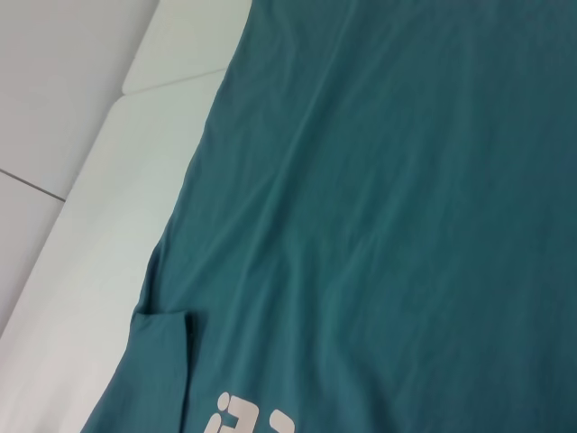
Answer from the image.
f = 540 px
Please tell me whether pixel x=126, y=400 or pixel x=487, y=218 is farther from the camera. Pixel x=126, y=400.
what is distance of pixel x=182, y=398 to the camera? 17.0 in.
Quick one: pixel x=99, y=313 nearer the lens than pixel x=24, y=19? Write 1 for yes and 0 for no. 1
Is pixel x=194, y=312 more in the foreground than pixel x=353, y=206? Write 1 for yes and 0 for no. 0
